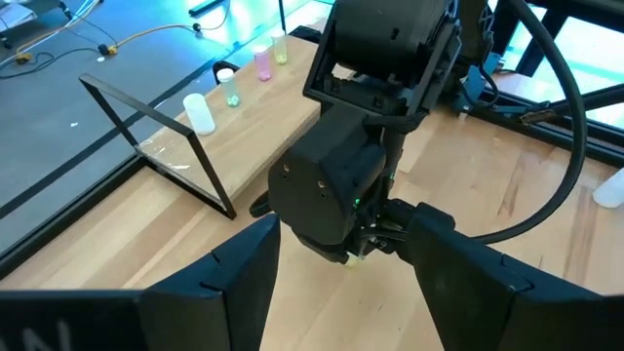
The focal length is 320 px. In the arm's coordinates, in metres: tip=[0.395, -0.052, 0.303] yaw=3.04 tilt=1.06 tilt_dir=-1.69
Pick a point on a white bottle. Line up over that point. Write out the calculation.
White bottle: pixel (196, 106)
Going straight down, the gripper lands: below the picture
Offset right in the picture ≈ -0.185 m
Offset up in the picture ≈ 0.335 m
Picture right, in the arm's axes = (cos(yaw), sin(yaw)) = (cos(3.04), sin(3.04)) = (-0.995, 0.101)
Picture up, in the arm's axes = (-sin(yaw), cos(yaw)) = (-0.101, -0.995)
Move = offset right · picture right + offset up · picture up = -0.185 · (-0.995, 0.101) + 0.335 · (-0.101, -0.995) = (0.150, -0.352) m
New position = tip + move = (0.395, -0.052) + (0.150, -0.352) = (0.545, -0.404) m
Distance to move = √(0.150² + (-0.352)²) = 0.383 m
Lined up before moving (within 0.02 m)? 0.383 ≥ 0.02, so no
